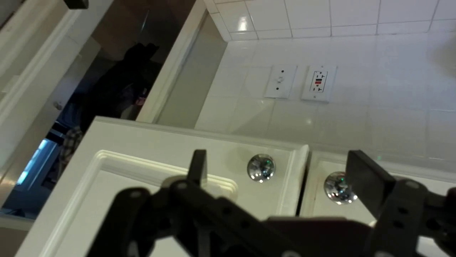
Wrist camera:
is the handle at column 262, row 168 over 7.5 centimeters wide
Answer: No.
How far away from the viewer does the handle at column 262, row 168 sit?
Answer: The handle at column 262, row 168 sits about 276 millimeters away.
